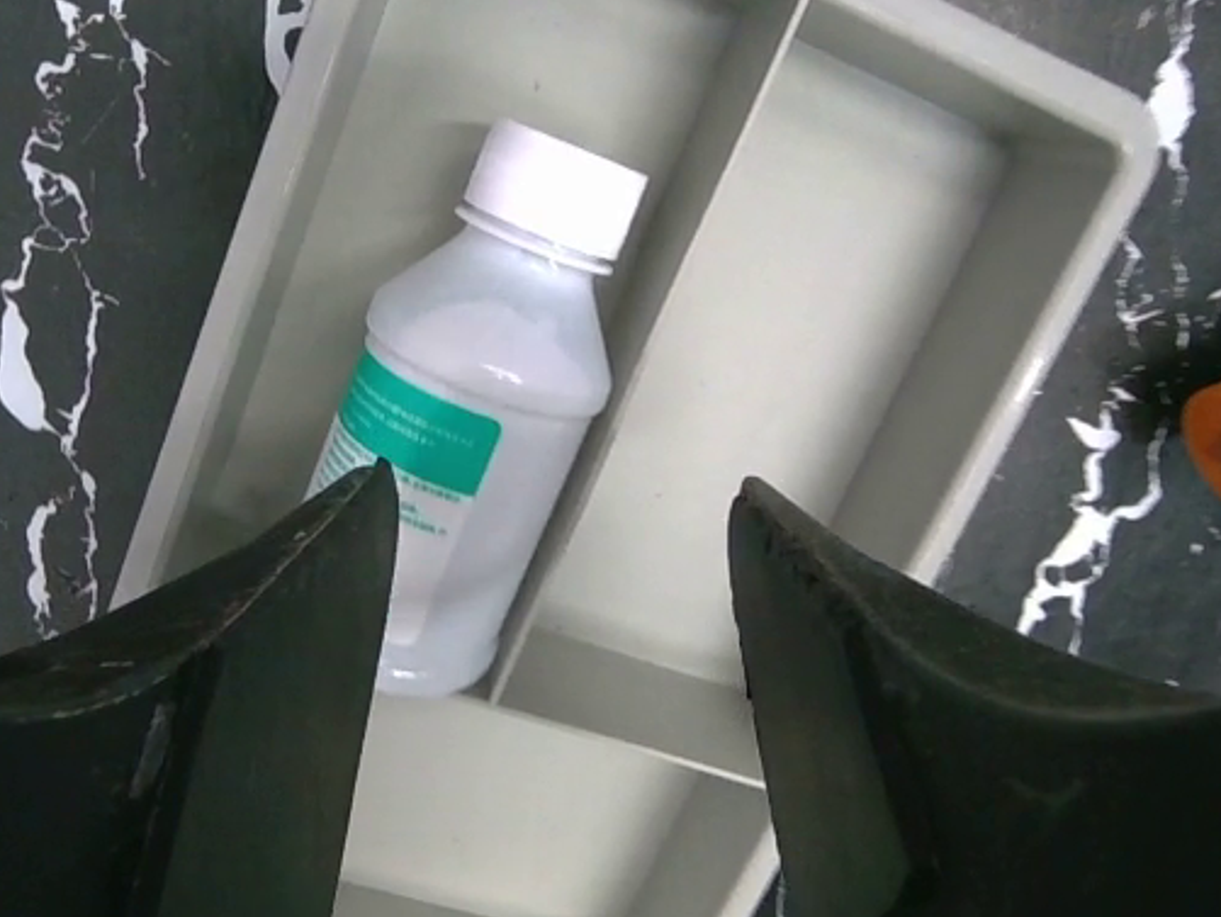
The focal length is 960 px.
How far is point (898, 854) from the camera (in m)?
0.072
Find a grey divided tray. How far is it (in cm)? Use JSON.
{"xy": [891, 200], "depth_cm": 19.7}
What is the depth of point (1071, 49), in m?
0.195
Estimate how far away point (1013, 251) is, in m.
0.186
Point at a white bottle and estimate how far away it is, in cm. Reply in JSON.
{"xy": [480, 383], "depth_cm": 15.3}
